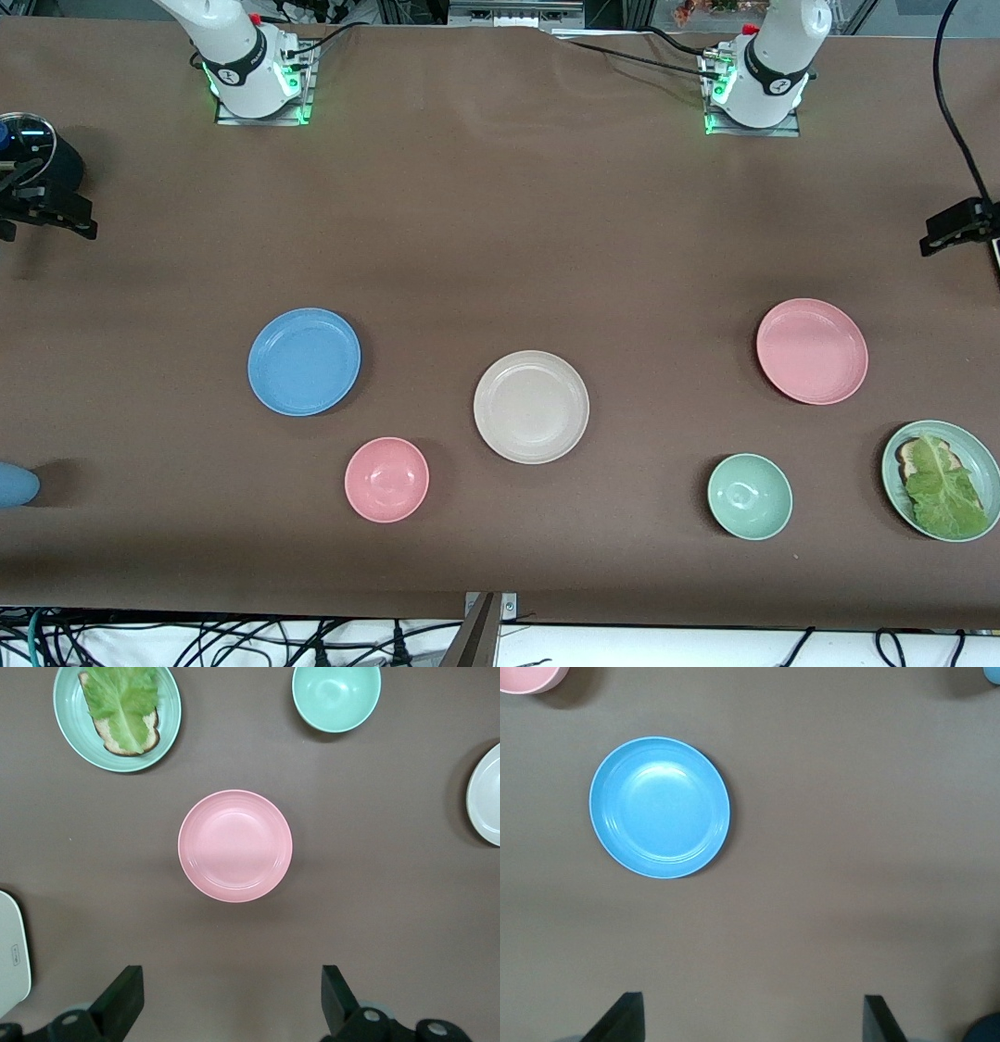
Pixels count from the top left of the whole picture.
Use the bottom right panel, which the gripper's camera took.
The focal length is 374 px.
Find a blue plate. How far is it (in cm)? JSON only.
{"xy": [661, 808], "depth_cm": 53.8}
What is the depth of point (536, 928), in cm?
58.9
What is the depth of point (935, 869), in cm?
56.2
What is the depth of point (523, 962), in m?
0.603
